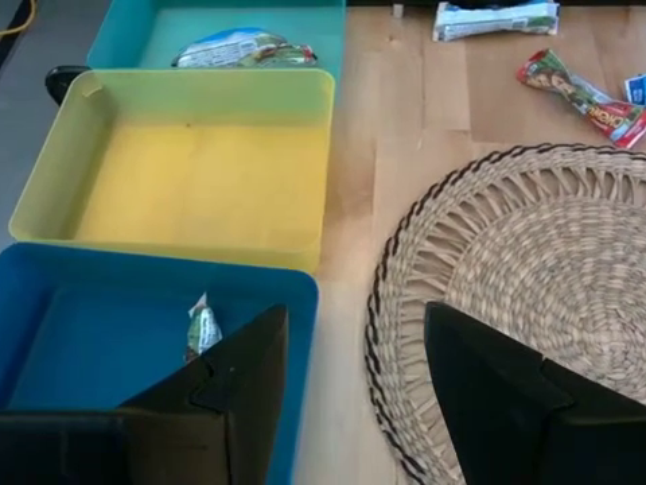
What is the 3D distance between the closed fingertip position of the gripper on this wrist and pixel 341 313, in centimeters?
25.9

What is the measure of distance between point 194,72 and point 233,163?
92mm

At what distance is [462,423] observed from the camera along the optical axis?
82 mm

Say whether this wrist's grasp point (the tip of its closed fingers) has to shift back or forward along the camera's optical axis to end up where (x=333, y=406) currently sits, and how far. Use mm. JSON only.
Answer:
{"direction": "forward", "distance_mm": 222}

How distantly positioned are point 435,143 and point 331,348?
229mm

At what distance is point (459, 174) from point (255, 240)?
202 mm

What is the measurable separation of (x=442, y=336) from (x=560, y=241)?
1.094 feet

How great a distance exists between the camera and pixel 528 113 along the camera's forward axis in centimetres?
44.5

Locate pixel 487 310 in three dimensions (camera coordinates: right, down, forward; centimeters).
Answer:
(13.3, 5.5, 35.0)

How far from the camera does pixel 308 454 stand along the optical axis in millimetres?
317

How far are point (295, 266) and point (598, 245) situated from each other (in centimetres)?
25.8

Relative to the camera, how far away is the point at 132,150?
0.46 m

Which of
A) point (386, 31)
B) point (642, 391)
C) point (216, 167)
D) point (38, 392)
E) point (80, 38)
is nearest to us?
point (642, 391)

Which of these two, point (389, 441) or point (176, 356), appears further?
point (176, 356)

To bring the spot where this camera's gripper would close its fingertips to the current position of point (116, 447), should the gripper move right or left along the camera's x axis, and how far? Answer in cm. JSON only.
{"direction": "left", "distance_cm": 2.6}

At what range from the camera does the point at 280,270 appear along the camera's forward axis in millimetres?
314

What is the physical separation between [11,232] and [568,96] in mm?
516

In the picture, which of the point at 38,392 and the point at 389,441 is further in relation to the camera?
the point at 38,392

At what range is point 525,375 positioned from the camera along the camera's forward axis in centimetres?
6.7

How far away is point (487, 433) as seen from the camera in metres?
0.07

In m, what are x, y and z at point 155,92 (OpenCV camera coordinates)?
(-0.169, -0.151, 0.438)

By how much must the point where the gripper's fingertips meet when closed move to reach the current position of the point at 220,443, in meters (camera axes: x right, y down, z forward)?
(-0.020, 0.001, -0.063)

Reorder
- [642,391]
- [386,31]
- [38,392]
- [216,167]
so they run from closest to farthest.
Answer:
[642,391] < [38,392] < [216,167] < [386,31]

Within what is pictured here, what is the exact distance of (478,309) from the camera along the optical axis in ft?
1.15

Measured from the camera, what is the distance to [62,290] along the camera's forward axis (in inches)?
15.35

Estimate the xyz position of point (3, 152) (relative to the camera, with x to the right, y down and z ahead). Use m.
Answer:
(-1.186, -0.332, 1.598)

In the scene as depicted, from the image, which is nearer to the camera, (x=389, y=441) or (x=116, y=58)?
(x=389, y=441)
